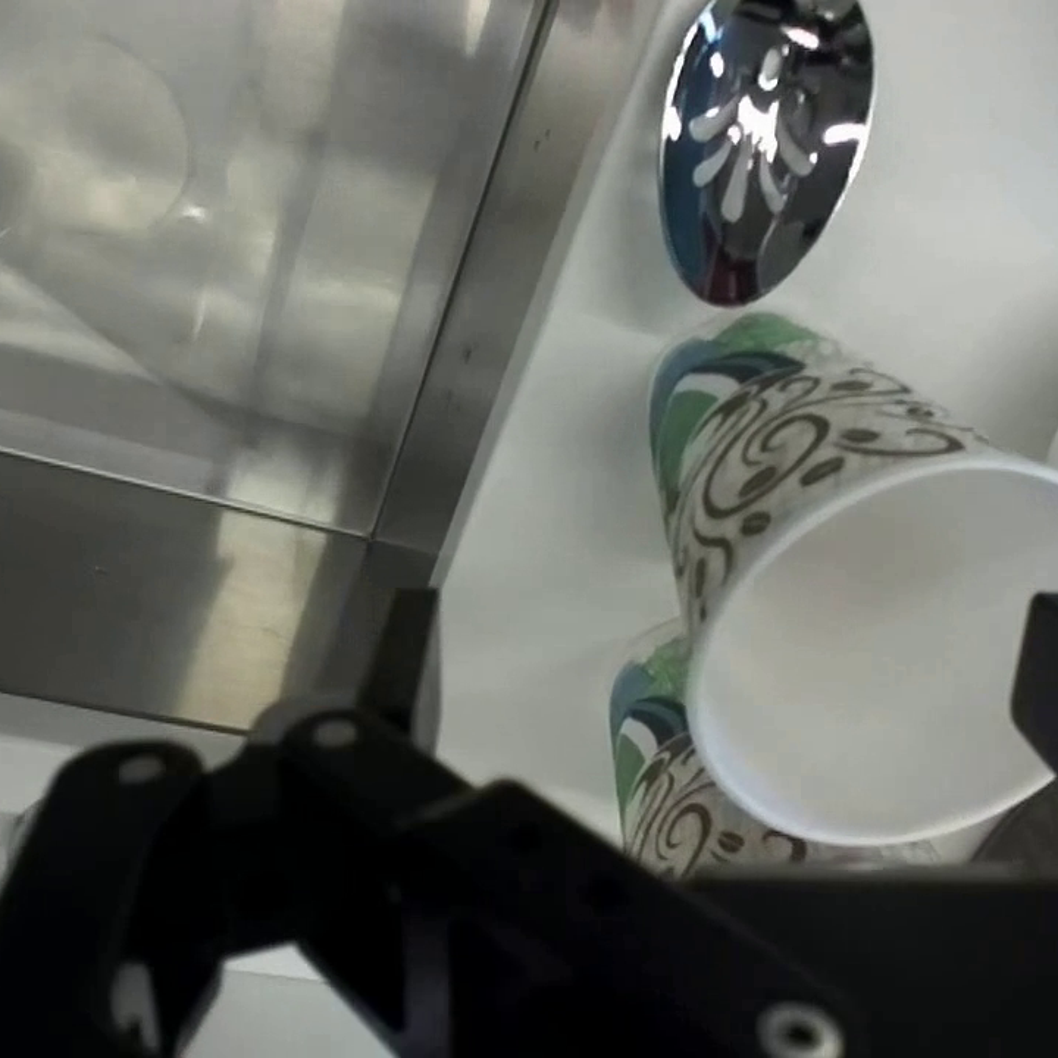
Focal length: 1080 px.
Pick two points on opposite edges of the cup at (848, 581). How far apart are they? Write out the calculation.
True size ≈ 8.5 cm
Edge pixels: (728, 792), (945, 412)
Size in the image = sqrt((945 - 728)^2 + (792 - 412)^2) = 438 px
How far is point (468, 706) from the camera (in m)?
0.346
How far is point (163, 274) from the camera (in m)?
0.433
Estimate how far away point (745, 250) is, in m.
0.245
